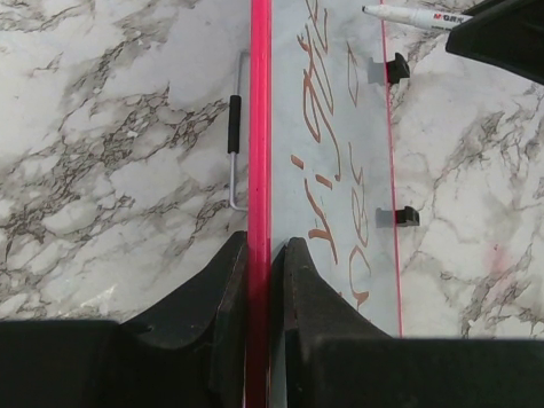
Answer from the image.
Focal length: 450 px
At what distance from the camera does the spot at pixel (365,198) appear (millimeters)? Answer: 277 millimeters
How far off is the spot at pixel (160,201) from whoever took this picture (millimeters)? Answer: 375 millimeters
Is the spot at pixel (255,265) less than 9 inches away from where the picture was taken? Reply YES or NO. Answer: YES
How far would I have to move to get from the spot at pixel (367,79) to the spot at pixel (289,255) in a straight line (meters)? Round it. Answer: 0.23 meters
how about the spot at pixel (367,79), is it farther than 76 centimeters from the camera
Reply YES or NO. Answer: NO
